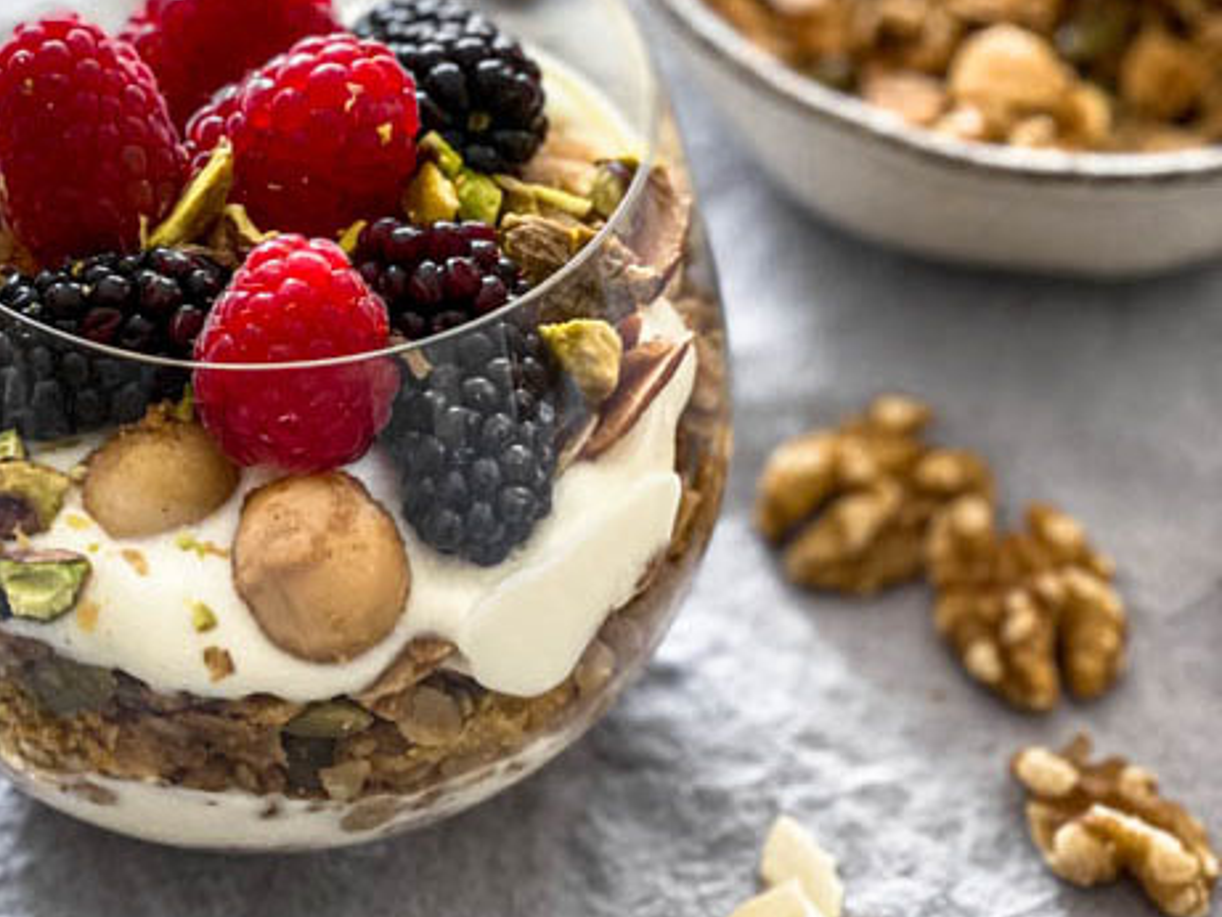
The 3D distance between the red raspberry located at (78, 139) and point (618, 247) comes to 0.052 m.
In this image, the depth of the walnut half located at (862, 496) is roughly 0.388 m.
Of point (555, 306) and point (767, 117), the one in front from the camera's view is point (555, 306).
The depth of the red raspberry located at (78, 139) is 0.321 m.
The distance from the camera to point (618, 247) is 0.324 m.
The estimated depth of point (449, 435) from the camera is 0.309 m.
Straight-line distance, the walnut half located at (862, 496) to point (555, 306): 0.085 m.
